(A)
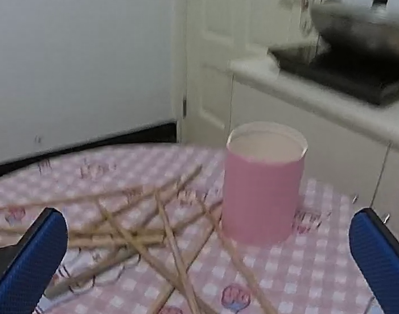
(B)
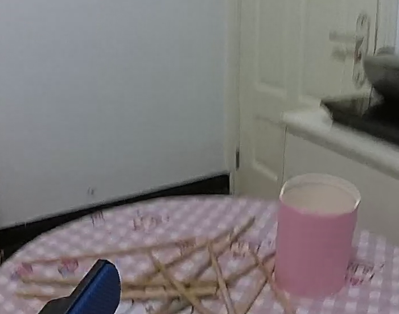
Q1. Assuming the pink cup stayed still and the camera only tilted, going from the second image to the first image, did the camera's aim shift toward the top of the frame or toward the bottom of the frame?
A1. toward the bottom of the frame

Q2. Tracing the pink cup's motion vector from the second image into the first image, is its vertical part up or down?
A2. up

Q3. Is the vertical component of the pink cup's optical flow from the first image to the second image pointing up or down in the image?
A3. down

